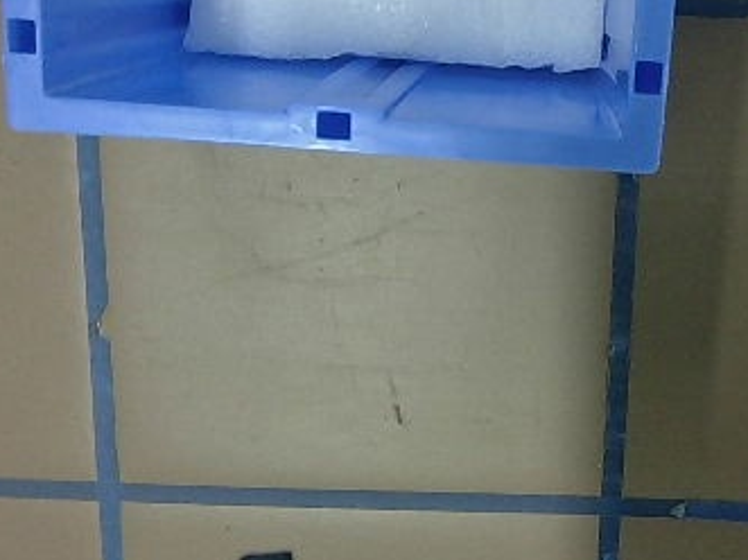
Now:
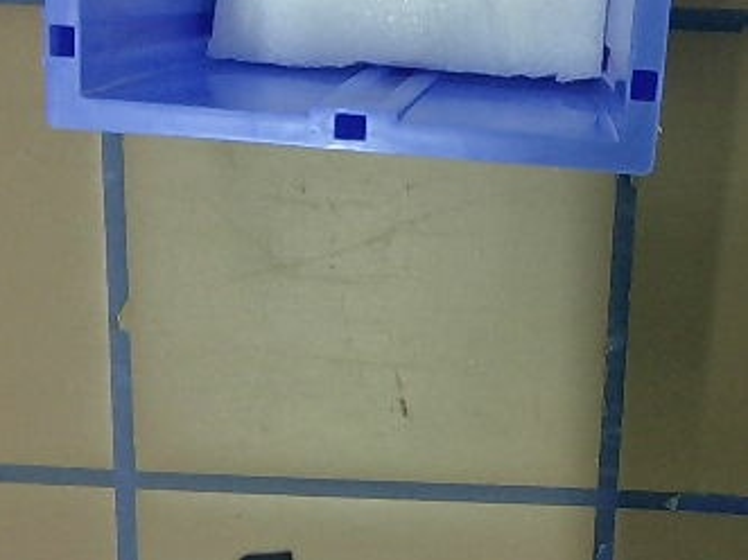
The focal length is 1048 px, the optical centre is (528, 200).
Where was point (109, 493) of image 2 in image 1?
[92, 506]
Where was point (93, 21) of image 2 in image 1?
[56, 14]
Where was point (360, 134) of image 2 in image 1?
[344, 133]
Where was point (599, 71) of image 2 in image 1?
[599, 60]
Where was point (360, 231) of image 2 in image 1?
[349, 231]
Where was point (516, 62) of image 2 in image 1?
[510, 52]
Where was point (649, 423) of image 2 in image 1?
[654, 427]
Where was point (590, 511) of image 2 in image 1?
[594, 520]
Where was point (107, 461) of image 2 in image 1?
[89, 473]
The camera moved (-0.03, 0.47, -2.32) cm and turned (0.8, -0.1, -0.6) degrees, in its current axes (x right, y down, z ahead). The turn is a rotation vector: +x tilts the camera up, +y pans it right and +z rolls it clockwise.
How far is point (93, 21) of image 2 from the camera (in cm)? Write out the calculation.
Match in image 1: (56, 14)
Lens distortion: small
With the camera's turn undone = (56, 14) rotated by (-0.8, 0.1, 0.6) degrees = (61, 24)
Shift in x = 61 − 93 = -32 px
Pixels from centre = 61 − 528 = -467 px
Depth = (focal length × move right − pixels from centre × move ahead) ÷ shift = (1048 × (-0.03) − (-467) × (-2.32)) ÷ (-32) = (-31.44 − 1083.44) ÷ (-32) = -1114.88 ÷ (-32) = 34.8 cm
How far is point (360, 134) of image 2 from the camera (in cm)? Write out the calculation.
Match in image 1: (344, 133)
Lens distortion: small
With the camera's turn undone = (344, 133) rotated by (-0.8, 0.1, 0.6) degrees = (347, 146)
Shift in x = 347 − 360 = -13 px
Pixels from centre = 347 − 528 = -181 px
Depth = (focal length × move right − pixels from centre × move ahead) ÷ shift = (1048 × (-0.03) − (-181) × (-2.32)) ÷ (-13) = (-31.44 − 419.92) ÷ (-13) = -451.36 ÷ (-13) = 34.7 cm
